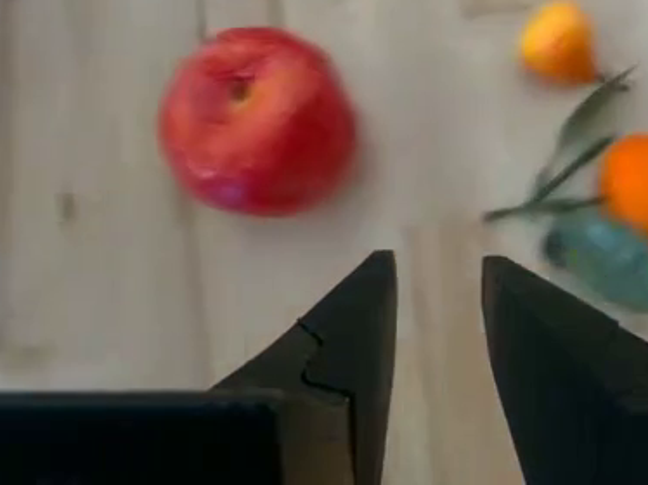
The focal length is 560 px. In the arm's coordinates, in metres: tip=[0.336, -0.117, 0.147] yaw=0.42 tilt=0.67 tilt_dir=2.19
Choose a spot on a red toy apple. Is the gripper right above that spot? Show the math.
Red toy apple: at (255, 122)
Going straight down, the gripper lands at: (463, 321)
Error right in the image ≈ -0.070 m
Error up in the image ≈ 0.066 m
Image right, in the arm's axes = (cos(yaw), sin(yaw)) = (cos(0.42), sin(0.42)) = (0.913, 0.408)
Image up, in the arm's axes = (-sin(yaw), cos(yaw)) = (-0.408, 0.913)
Move = error right · image right + error up · image up = -0.070 · (0.913, 0.408) + 0.066 · (-0.408, 0.913) = (-0.091, 0.032) m
New position = tip + move = (0.336, -0.117) + (-0.091, 0.032) = (0.245, -0.085) m
Distance to move = √((-0.091)² + 0.032²) = 0.096 m
Lined up (within 0.02 m)? 0.096 ≥ 0.02, so no
